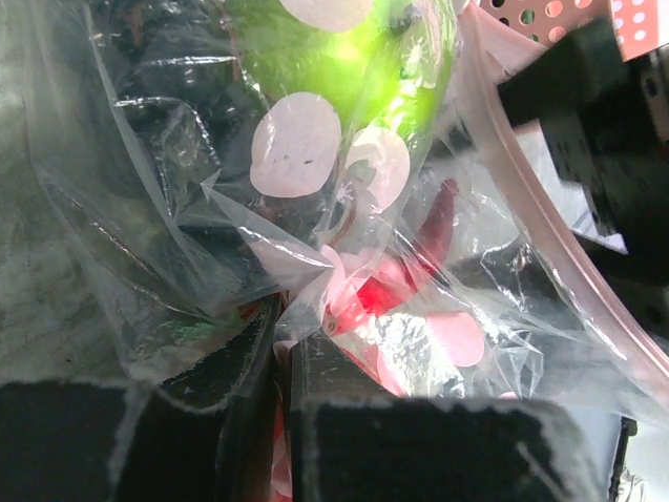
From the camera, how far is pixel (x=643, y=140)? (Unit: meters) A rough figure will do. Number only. 0.15
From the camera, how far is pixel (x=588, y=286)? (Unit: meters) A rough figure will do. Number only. 0.17
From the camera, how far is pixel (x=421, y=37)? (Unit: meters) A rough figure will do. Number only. 0.14
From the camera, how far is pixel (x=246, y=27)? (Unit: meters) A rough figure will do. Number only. 0.12
